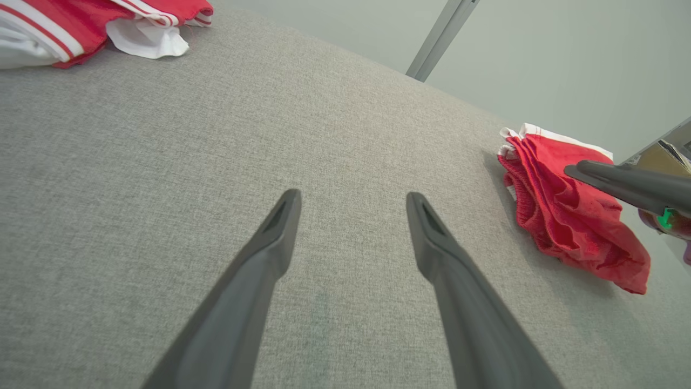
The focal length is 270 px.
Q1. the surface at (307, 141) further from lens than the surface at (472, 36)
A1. No

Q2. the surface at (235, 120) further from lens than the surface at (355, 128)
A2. No

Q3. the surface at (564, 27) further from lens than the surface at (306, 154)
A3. Yes

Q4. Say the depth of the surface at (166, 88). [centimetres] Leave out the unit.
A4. 18.6

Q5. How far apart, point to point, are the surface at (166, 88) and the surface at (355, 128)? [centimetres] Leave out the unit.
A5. 15.1

